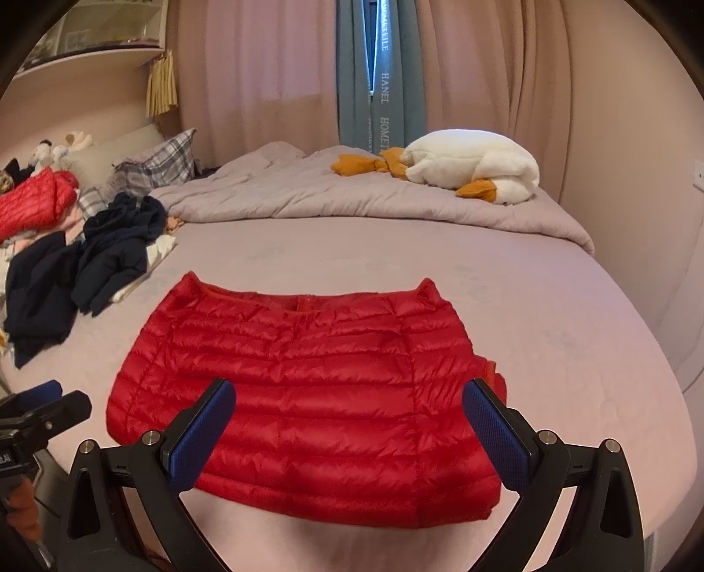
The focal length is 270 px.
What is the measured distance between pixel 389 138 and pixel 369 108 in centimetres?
20.2

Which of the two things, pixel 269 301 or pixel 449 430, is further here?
pixel 269 301

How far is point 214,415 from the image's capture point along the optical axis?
0.088m

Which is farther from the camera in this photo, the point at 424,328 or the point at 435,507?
the point at 424,328

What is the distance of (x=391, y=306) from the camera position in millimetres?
327

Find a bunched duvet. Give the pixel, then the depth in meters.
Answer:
(352, 198), 0.740 meters

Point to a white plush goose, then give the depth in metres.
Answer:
(475, 167), 0.692 metres

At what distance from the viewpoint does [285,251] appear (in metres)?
0.612

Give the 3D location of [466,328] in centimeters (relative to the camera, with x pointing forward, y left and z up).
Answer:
(39.8, -18.1, -3.9)

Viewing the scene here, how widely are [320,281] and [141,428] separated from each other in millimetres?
391

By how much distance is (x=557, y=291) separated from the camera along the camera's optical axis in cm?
45.4

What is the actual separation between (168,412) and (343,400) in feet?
0.578

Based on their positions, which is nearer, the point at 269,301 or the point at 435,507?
the point at 435,507

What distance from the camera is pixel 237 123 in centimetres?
122.3

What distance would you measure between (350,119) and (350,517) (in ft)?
4.919

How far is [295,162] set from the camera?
3.874ft

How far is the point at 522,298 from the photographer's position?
0.447 m

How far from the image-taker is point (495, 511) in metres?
0.182

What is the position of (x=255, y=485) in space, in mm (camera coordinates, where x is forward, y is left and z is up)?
(181, 80, -154)

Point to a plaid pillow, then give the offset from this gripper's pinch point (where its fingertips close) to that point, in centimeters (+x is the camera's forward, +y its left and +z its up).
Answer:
(159, 163), offset (76.9, 89.2, 68.4)
